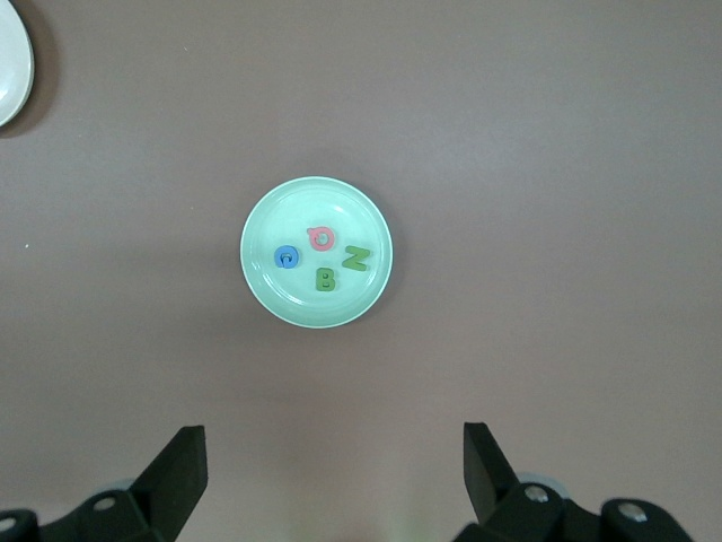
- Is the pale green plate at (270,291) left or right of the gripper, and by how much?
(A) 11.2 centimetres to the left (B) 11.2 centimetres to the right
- A
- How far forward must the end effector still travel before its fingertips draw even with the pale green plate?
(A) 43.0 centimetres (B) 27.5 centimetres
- A
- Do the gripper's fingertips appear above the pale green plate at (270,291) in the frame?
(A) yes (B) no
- B
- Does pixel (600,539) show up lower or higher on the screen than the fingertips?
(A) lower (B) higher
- A
